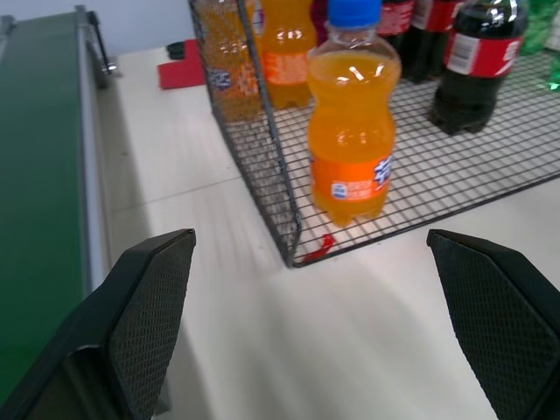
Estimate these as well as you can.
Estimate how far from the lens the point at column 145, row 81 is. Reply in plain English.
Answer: The depth is 48.8 centimetres.
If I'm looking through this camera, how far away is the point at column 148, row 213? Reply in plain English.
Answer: I'd estimate 30.3 centimetres.
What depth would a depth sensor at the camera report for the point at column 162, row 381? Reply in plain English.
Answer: Maybe 7.5 centimetres.
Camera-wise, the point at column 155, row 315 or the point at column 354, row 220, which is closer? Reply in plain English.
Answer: The point at column 155, row 315, by the look of it.
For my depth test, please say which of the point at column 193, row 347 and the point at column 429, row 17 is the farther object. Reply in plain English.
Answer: The point at column 429, row 17 is the farther one.
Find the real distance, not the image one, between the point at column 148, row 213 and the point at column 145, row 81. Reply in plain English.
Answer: It's about 27.2 centimetres.
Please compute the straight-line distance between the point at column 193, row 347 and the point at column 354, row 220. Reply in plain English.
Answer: My estimate is 15.3 centimetres.
